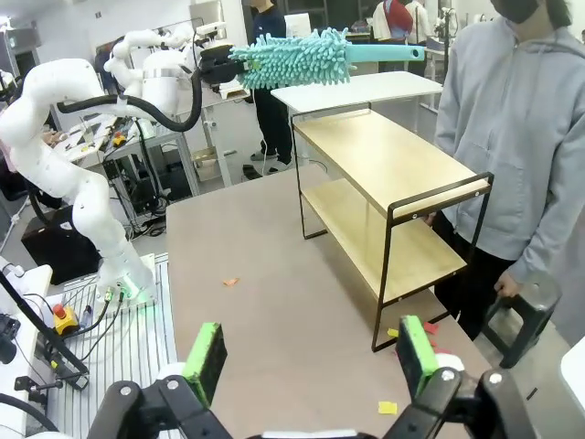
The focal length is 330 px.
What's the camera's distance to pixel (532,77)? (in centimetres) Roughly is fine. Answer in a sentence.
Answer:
Measured from the camera, pixel (532,77) is 53 cm away.
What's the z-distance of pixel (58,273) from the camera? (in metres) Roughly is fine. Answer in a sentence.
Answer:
The range from the camera to pixel (58,273) is 2.05 m.
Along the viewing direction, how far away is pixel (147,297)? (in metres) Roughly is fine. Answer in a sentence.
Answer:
From the viewpoint of this photo, pixel (147,297) is 0.98 m away.
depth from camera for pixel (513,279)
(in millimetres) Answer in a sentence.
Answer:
Relative to the camera, pixel (513,279) sits at a depth of 746 mm.
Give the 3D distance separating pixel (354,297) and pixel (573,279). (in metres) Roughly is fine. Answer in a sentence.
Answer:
The 3D distance between pixel (354,297) and pixel (573,279) comes to 1.81 m.
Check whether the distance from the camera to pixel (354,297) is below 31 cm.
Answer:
no
